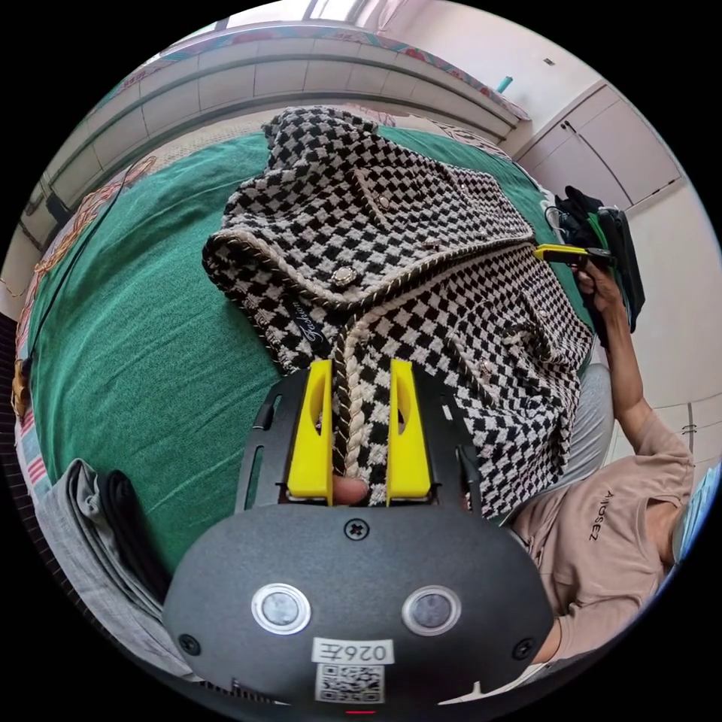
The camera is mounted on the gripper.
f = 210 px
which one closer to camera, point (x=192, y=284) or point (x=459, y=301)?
point (x=192, y=284)
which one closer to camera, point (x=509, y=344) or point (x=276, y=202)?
point (x=276, y=202)
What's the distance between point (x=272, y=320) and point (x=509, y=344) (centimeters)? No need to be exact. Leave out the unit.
32
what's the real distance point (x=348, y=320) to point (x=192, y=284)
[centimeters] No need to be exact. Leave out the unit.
19
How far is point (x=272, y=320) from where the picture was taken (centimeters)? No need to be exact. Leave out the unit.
19
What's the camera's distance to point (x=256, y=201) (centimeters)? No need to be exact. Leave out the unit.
20
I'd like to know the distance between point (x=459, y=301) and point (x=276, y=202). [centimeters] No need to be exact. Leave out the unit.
27
